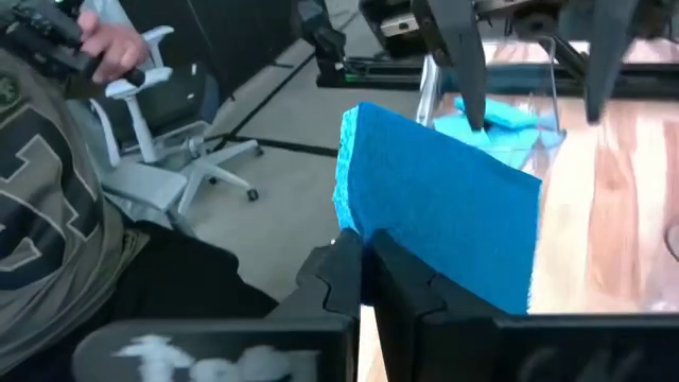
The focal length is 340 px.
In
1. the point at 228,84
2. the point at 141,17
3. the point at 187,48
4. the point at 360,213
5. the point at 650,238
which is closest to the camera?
the point at 360,213

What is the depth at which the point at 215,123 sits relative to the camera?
100.52 inches

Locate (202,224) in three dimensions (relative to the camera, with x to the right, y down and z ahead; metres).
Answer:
(-0.703, 0.182, 1.785)

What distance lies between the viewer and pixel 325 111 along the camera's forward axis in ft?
7.405

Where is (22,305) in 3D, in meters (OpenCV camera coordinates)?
(-0.468, 0.172, 0.508)

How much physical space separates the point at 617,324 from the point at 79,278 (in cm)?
73.5

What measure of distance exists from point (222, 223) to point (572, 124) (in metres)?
1.592

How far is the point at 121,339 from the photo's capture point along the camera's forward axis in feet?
0.108

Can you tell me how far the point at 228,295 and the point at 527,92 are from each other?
63.2cm

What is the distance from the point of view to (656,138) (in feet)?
1.399

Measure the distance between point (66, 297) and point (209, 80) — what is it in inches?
53.23

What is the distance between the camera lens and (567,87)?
0.517 metres

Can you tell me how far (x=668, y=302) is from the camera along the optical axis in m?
0.301

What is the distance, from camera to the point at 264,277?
1.458 metres

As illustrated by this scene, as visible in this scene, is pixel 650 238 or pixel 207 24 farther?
pixel 207 24

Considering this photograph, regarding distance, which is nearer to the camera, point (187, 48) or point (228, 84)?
point (187, 48)

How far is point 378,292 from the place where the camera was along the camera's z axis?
0.087 metres

